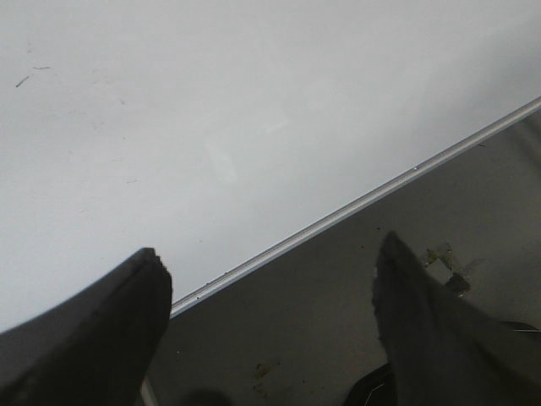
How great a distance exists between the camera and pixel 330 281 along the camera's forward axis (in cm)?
109.3

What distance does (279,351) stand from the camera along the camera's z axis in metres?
1.045

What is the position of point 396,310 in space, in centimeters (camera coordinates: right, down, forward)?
(3.1, 3.1, 10.2)

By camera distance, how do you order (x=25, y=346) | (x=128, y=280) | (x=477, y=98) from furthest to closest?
(x=477, y=98), (x=128, y=280), (x=25, y=346)

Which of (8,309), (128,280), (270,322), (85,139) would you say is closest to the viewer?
(128,280)

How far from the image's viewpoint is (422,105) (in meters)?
0.419

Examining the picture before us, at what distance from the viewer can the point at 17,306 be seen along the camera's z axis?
367 millimetres

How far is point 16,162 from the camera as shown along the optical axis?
0.996 feet

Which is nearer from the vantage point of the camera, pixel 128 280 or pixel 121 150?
pixel 128 280

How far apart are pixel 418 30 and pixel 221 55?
0.178m

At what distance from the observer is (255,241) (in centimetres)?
43.6

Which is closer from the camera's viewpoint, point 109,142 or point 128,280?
point 128,280

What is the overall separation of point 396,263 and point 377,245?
1052mm

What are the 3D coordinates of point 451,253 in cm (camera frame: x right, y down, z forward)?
(46.9, 18.0, 108.5)

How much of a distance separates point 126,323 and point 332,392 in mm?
1037

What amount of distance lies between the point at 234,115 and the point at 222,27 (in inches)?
2.79

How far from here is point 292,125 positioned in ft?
1.224

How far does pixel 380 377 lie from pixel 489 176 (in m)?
0.610

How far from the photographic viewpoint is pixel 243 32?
31.5 cm

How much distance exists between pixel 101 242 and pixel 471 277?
38.30 inches

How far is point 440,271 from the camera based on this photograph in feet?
3.520

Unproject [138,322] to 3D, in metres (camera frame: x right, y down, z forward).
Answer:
(-0.031, 0.032, 0.097)

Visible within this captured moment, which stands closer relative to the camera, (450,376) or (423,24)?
(450,376)
